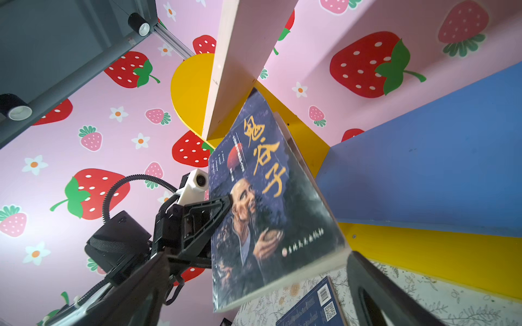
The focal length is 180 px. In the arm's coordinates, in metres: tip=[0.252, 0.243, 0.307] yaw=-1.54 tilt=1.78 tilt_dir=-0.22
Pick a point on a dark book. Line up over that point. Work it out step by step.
Dark book: pixel (280, 241)
Where the gripper would land: below the image
Error right in the image ≈ -0.008 m
Error up in the image ≈ 0.068 m
Image right, in the arm's axes = (cos(yaw), sin(yaw)) = (cos(-1.54), sin(-1.54)) = (0.031, -1.000)
Image up, in the arm's axes = (-sin(yaw), cos(yaw)) = (1.000, 0.031)
Move = error right · image right + error up · image up = -0.008 · (0.031, -1.000) + 0.068 · (1.000, 0.031) = (0.068, 0.010) m
Target = tip + move = (0.252, 0.243) + (0.068, 0.010) = (0.320, 0.253) m
Length of the move = √(0.068² + 0.010²) = 0.069 m
Lined up already (within 0.02 m)? 0.069 ≥ 0.02, so no
